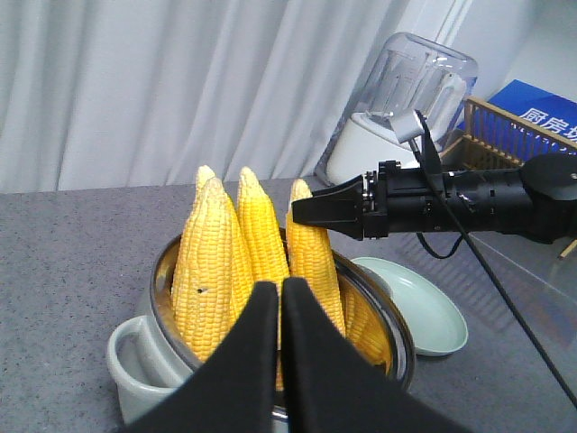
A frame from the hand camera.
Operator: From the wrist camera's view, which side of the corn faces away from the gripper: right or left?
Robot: left
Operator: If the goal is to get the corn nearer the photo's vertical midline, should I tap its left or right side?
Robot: left
